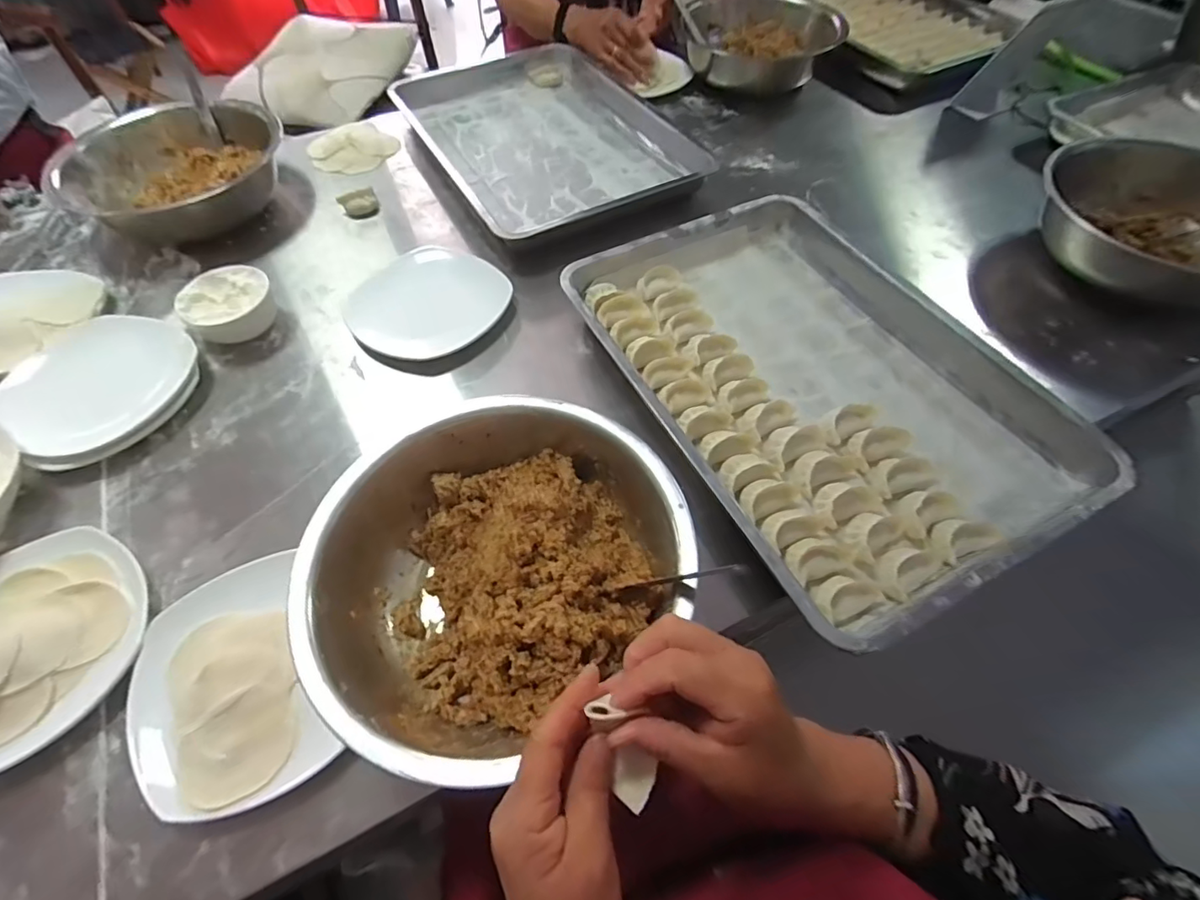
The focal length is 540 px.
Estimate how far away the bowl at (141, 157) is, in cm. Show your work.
Edges: (40, 183), (276, 167)
Physical span: about 33.4 cm
Span in the image = sqrt((276 - 40)^2 + (183 - 167)^2) = 237 px
Depth = focal length * physical span / span in the image = 540 * 33.4 / 237 = 76.1 cm
